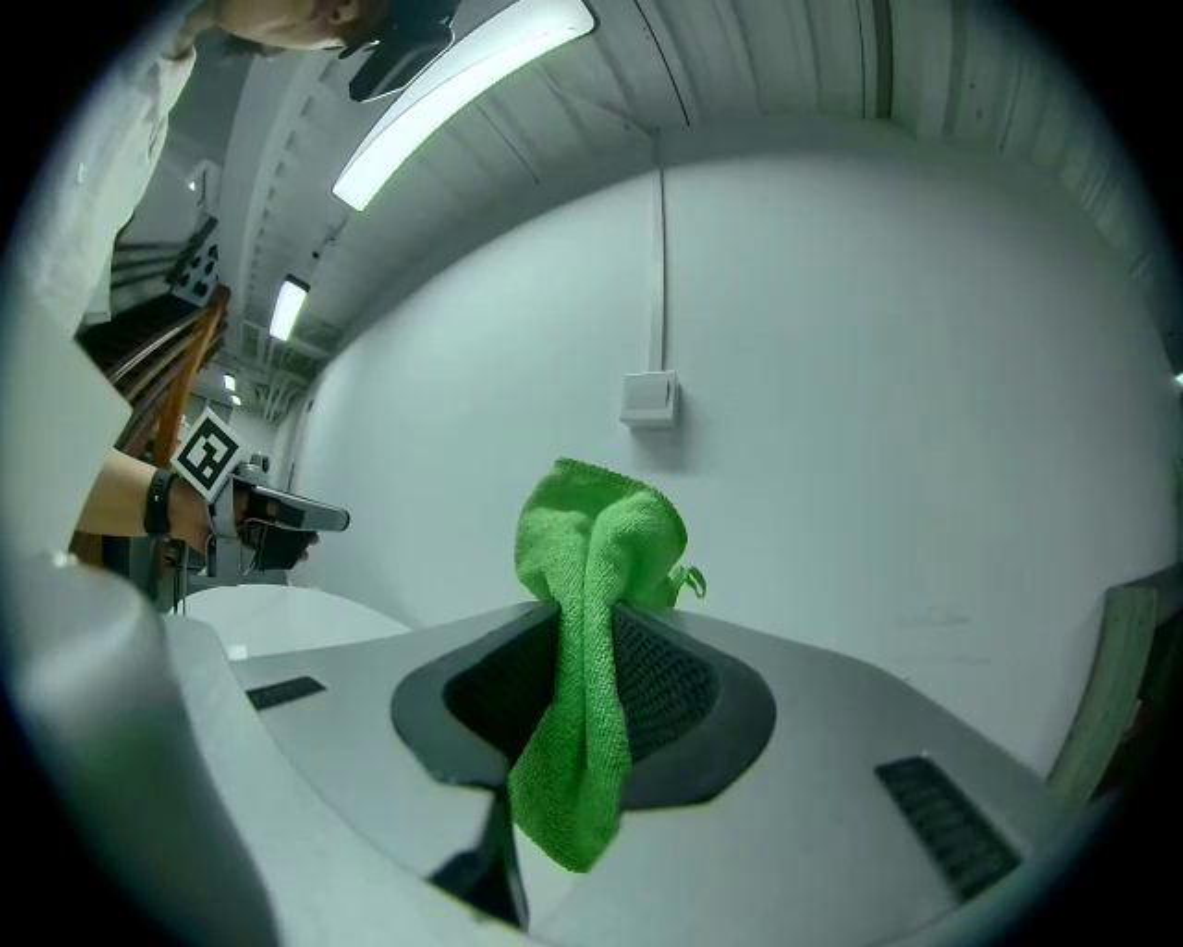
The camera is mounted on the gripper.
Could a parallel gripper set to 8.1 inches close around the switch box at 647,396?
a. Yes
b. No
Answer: a.
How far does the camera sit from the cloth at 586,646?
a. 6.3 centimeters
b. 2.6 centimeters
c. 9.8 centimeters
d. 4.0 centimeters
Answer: c.
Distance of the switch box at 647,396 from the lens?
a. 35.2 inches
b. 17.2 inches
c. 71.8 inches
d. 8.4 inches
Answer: b.
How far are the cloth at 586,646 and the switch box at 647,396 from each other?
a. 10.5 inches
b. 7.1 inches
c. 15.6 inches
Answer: c.
